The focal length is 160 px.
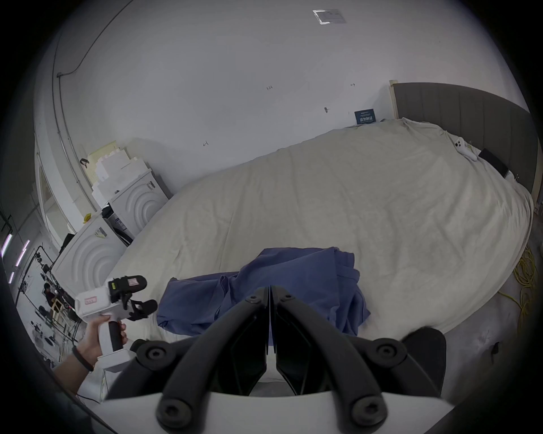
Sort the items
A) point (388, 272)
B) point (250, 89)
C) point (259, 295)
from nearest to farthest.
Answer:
point (259, 295) → point (388, 272) → point (250, 89)

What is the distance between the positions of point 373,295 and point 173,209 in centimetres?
107.0

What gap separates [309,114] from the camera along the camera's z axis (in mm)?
1017

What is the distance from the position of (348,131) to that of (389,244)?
930mm

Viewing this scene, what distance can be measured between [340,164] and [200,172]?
1213mm

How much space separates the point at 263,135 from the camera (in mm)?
1133

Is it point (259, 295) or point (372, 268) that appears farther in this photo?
point (372, 268)

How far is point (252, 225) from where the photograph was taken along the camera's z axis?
1.525 feet

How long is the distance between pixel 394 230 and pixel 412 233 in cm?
4.2

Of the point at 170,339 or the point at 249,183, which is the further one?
the point at 249,183

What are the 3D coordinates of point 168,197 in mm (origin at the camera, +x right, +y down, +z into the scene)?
(-1106, -217, 1502)

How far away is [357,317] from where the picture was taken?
6.62 inches

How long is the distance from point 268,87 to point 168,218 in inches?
43.39

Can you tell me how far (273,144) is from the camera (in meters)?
1.171

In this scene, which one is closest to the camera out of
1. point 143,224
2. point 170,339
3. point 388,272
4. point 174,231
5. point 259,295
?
point 259,295

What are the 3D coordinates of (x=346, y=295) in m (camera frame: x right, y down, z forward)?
(0.103, 0.108, 0.190)

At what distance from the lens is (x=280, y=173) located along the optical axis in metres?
0.692

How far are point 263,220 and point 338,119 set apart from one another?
107.6 cm

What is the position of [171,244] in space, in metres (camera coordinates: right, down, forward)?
(-0.398, 0.109, 0.557)

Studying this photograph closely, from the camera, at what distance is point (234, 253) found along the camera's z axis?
40.1cm

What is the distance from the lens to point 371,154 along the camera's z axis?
1.768 ft

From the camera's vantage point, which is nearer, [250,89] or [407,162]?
[407,162]

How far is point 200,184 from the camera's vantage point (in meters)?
1.119
